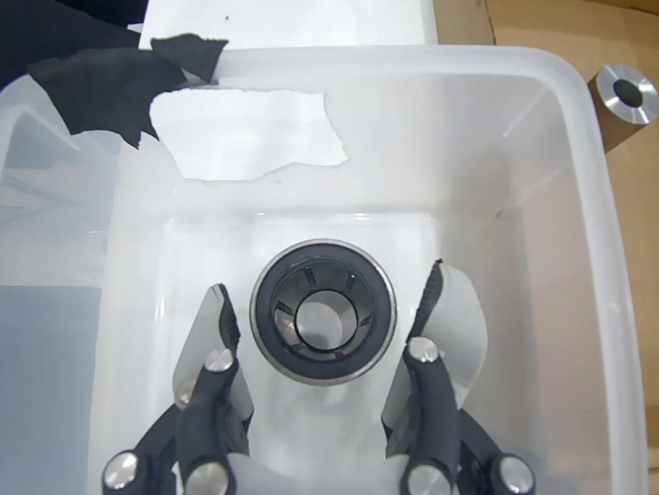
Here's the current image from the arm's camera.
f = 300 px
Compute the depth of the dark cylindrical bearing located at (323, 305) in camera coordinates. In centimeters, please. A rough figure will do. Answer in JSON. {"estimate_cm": 17}
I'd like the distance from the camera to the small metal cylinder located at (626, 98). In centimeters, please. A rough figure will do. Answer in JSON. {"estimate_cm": 14}
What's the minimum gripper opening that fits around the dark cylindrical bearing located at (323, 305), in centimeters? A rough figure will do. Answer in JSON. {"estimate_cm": 5}
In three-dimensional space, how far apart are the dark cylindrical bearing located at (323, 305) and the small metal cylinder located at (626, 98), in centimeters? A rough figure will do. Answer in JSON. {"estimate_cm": 19}
